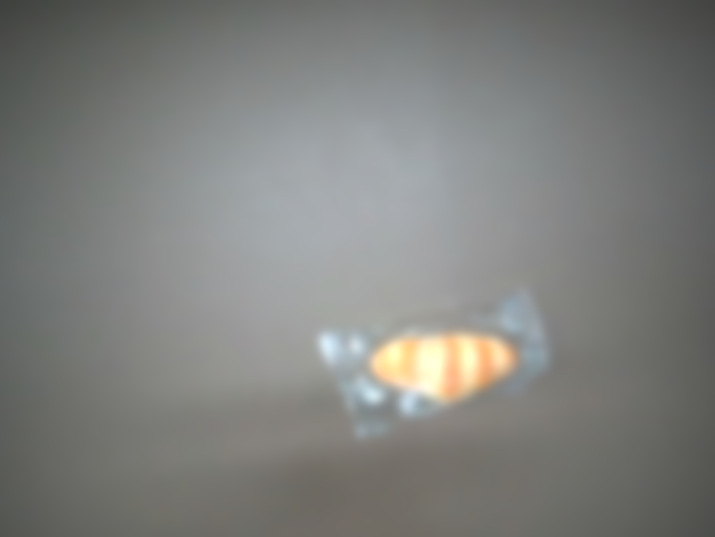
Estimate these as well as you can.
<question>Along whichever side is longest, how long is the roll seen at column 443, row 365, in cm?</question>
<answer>13.2</answer>
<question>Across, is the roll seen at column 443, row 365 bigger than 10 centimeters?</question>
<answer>no</answer>
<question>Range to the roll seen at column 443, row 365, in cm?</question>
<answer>55.9</answer>
